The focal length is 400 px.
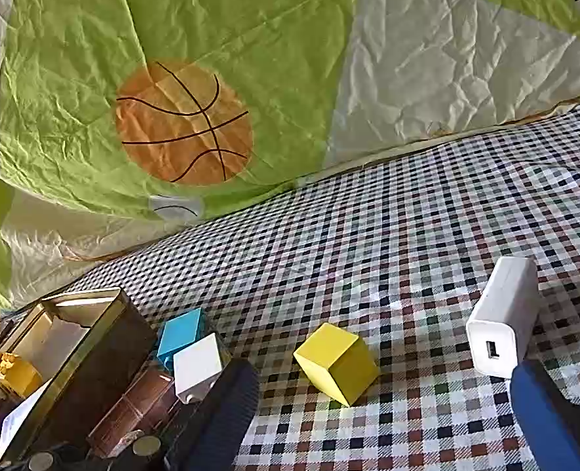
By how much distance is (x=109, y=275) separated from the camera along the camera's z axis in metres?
0.524

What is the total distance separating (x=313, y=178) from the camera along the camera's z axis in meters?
0.457

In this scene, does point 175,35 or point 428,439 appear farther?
point 175,35

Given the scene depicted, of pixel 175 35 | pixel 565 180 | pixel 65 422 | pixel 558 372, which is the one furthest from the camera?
pixel 175 35

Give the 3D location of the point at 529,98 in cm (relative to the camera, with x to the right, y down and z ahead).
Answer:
(25.3, -15.6, 36.6)

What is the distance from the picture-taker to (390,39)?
1.195 feet

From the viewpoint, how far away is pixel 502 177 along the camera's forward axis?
309mm

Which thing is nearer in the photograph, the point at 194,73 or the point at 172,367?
the point at 172,367

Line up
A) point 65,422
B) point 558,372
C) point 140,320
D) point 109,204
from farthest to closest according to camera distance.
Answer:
point 109,204
point 140,320
point 65,422
point 558,372

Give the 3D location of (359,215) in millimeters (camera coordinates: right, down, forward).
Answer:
(62, -18, 359)

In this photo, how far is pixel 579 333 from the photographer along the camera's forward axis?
0.154 metres

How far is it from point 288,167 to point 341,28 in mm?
162

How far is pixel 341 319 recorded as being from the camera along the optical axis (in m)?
0.250

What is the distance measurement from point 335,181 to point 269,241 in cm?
11.5

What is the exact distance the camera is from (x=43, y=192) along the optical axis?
1.630ft

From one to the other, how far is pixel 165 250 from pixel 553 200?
42.5 centimetres

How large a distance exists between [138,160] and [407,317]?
36.4 centimetres

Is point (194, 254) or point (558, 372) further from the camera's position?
point (194, 254)

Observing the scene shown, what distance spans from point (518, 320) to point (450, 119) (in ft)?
1.015

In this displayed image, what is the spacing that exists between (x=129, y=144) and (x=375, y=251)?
12.48 inches

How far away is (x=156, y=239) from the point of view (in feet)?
1.764

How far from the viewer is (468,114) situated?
15.37 inches

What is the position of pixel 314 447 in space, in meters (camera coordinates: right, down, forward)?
(0.008, 0.100, 0.174)
